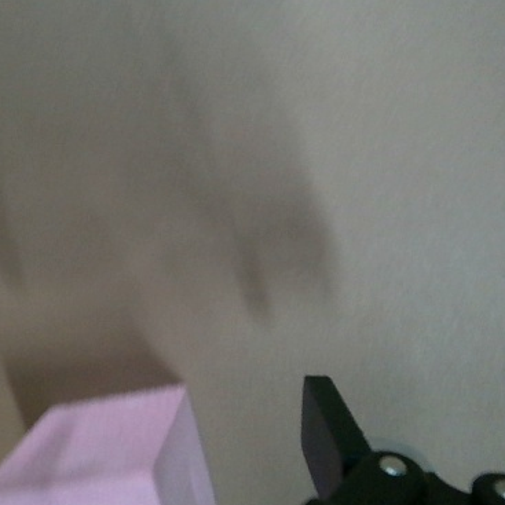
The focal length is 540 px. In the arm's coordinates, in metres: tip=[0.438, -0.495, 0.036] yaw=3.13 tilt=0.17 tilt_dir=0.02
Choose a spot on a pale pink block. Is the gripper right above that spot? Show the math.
Pale pink block: pixel (113, 460)
Going straight down, the gripper lands at: (173, 350)
Offset right in the image ≈ -0.011 m
Offset up in the image ≈ -0.019 m
Image right, in the arm's axes = (cos(yaw), sin(yaw)) = (cos(3.13), sin(3.13)) = (-1.000, 0.012)
Image up, in the arm's axes = (-sin(yaw), cos(yaw)) = (-0.012, -1.000)
Move = offset right × image right + offset up × image up = -0.011 × (-1.000, 0.012) + (-0.019) × (-0.012, -1.000) = (0.011, 0.019) m
Goal = tip + move = (0.438, -0.495) + (0.011, 0.019) = (0.449, -0.476) m
Length of the move = √(0.011² + 0.019²) = 0.022 m
Lined up (within 0.02 m)? 0.022 ≥ 0.02, so no
